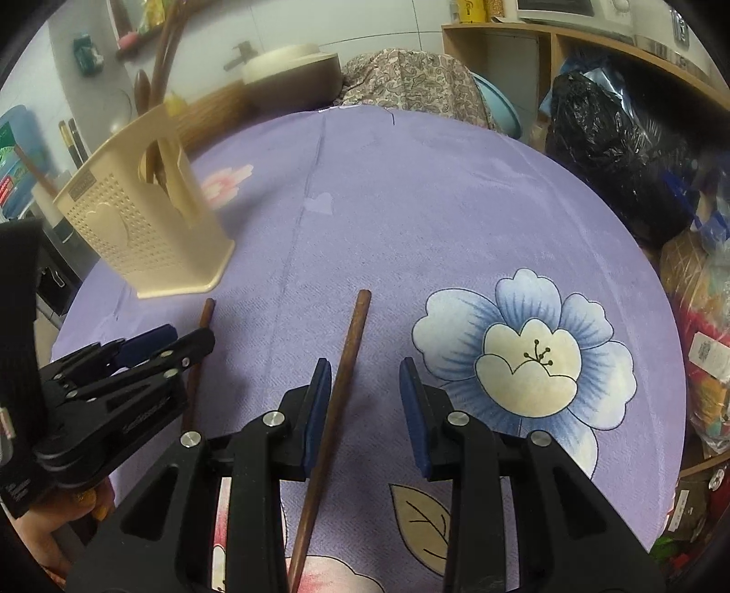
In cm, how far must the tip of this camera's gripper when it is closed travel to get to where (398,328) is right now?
4.1

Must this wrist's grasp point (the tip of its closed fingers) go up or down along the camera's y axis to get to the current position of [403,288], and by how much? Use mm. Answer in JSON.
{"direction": "up", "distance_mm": 41}

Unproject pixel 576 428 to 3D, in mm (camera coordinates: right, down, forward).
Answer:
(110, 69, 102)

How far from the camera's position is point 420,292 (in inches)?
6.82

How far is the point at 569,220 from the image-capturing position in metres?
0.185

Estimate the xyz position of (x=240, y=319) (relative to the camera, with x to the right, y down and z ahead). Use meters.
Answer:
(-0.090, 0.018, 0.188)

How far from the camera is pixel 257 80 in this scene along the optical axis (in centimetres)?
47.0

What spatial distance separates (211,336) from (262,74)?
2.016 feet

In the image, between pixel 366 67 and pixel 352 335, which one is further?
pixel 366 67

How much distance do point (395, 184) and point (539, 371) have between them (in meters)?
0.204

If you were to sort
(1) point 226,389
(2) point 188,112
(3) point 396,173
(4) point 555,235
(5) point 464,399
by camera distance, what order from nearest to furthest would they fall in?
(5) point 464,399 < (1) point 226,389 < (4) point 555,235 < (3) point 396,173 < (2) point 188,112

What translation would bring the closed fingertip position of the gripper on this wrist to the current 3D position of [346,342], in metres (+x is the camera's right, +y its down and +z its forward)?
(-0.012, -0.009, 0.031)

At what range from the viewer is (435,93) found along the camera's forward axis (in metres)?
0.560

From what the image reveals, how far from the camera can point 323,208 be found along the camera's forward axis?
24.9 cm

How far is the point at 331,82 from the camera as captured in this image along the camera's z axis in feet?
1.729

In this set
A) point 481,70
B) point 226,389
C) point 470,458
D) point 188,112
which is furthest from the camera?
point 481,70

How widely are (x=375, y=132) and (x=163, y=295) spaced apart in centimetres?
33.0

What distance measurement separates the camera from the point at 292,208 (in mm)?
261

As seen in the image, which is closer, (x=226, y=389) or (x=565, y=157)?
(x=226, y=389)

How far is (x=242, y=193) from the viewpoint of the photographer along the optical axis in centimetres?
31.4

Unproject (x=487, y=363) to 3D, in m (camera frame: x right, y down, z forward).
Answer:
(0.066, 0.037, 0.137)

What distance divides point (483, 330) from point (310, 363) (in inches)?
4.00

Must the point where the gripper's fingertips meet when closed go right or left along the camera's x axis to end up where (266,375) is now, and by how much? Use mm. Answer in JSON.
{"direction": "left", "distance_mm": 61}

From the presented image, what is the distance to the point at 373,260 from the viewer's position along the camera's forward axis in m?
0.197

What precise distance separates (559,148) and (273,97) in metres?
0.642

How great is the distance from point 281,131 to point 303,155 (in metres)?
0.142

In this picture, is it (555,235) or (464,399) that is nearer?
(464,399)
